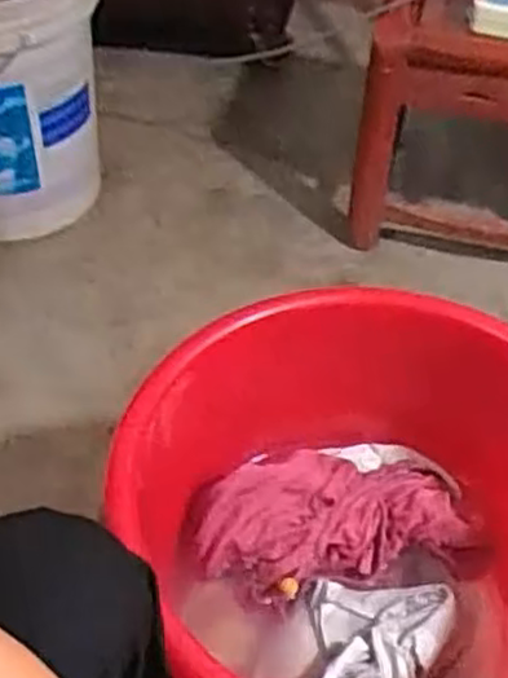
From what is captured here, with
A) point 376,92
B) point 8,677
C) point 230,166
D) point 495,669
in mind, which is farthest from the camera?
point 230,166

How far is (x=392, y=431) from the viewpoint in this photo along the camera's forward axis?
2.667 ft

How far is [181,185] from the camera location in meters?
1.43

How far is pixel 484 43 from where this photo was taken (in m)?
1.06

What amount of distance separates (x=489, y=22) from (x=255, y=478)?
692mm

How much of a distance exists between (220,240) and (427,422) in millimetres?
537

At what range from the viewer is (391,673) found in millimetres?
632

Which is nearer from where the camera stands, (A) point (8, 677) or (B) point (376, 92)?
(A) point (8, 677)

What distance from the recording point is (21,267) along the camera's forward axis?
3.853 feet

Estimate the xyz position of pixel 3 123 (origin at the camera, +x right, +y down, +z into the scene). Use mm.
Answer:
(-296, -252, 1096)

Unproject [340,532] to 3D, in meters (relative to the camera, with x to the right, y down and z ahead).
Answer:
(0.070, 0.157, 0.714)

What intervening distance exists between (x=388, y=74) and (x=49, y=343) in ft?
1.69

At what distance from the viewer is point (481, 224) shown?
121.1 cm

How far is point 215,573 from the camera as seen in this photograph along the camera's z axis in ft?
2.30

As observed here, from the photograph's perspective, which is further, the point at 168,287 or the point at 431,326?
the point at 168,287

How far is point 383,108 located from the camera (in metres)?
1.15

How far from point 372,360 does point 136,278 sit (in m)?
0.51

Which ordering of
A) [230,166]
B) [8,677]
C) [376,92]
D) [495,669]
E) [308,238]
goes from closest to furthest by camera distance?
1. [8,677]
2. [495,669]
3. [376,92]
4. [308,238]
5. [230,166]

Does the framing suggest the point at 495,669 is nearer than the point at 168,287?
Yes

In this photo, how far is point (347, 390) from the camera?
795mm

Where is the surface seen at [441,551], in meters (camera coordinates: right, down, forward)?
(0.154, 0.174, 0.720)

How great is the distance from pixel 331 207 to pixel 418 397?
615mm

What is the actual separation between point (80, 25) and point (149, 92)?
1.201 feet
